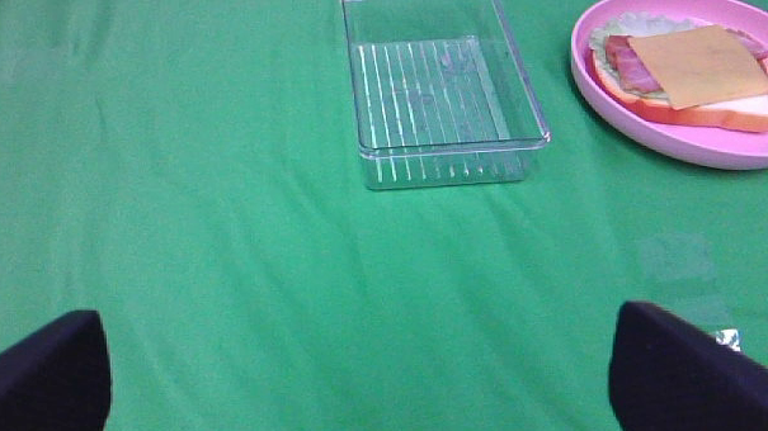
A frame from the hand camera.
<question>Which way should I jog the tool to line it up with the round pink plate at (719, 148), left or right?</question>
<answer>Hmm, right.</answer>
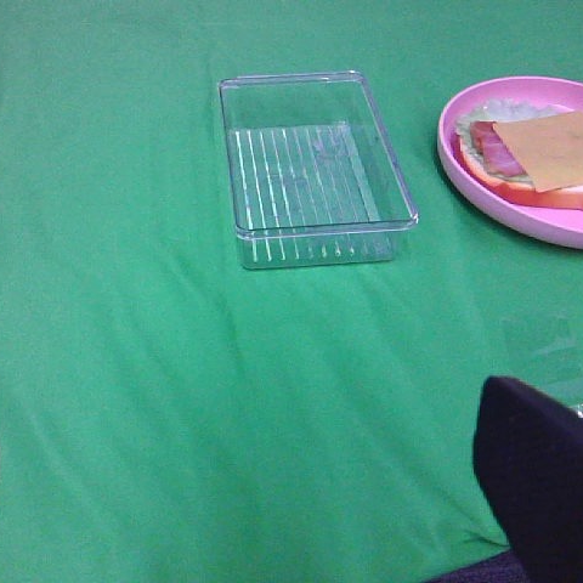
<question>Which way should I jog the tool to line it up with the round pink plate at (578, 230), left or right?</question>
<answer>Hmm, right.</answer>
